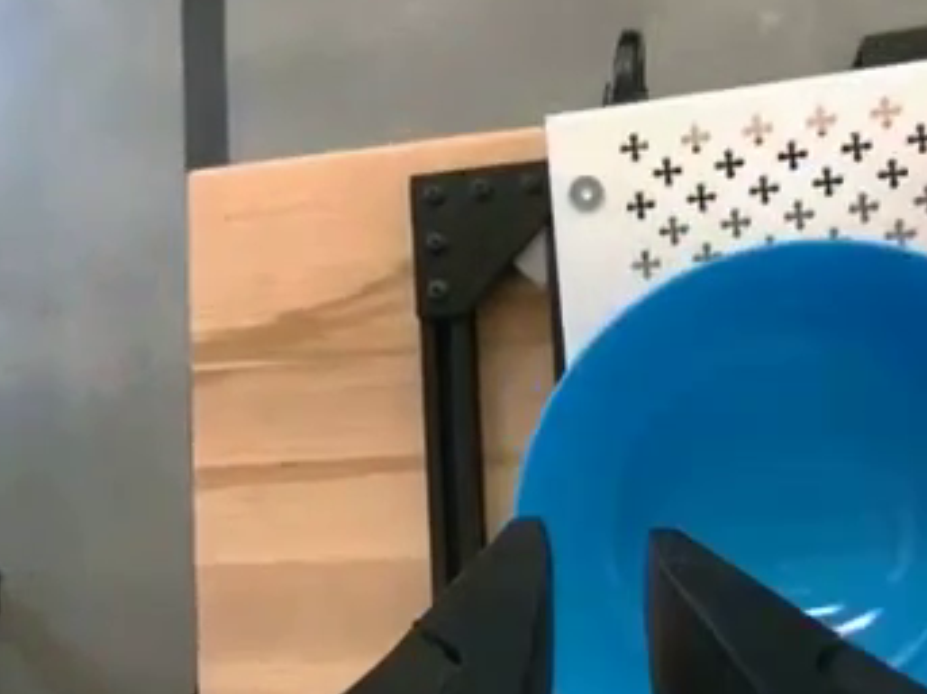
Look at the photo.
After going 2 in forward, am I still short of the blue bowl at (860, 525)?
yes
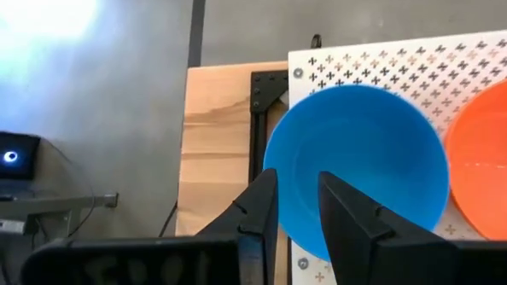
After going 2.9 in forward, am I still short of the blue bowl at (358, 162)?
yes
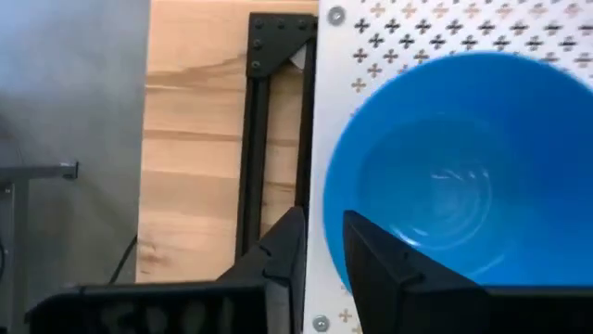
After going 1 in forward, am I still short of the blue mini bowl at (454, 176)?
yes
